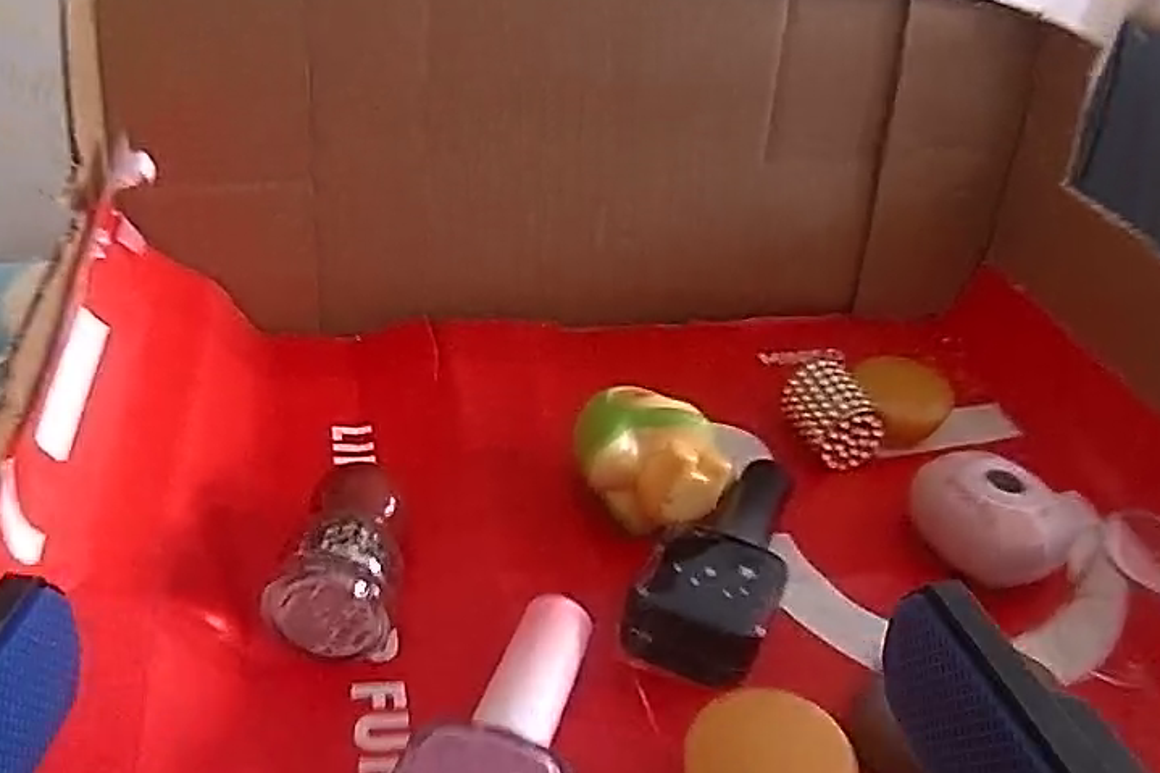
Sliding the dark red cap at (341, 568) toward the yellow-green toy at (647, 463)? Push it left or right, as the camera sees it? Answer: right
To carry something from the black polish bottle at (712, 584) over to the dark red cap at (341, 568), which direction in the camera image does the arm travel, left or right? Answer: left
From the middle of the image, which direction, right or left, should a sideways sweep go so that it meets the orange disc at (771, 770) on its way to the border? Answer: right
